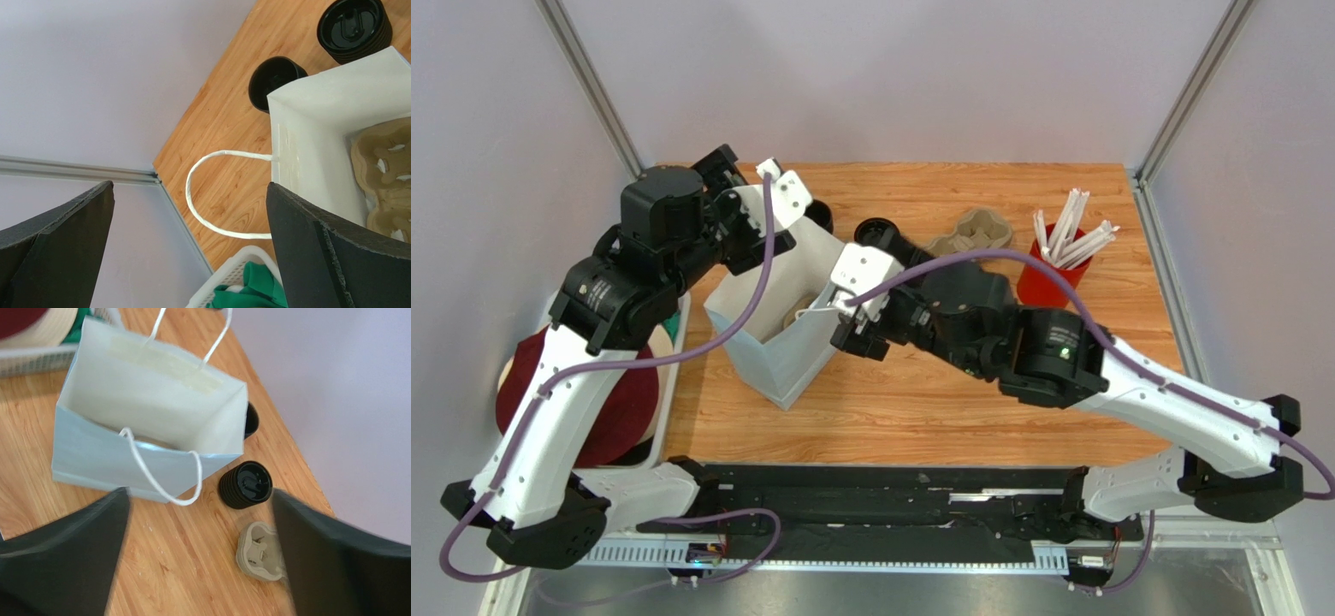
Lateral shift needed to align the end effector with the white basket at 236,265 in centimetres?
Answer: Right by 7.7 cm
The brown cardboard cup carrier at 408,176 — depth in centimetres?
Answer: About 40.8 cm
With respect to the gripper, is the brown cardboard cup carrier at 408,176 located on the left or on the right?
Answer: Right
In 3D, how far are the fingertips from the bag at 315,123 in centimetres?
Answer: About 27.6 cm
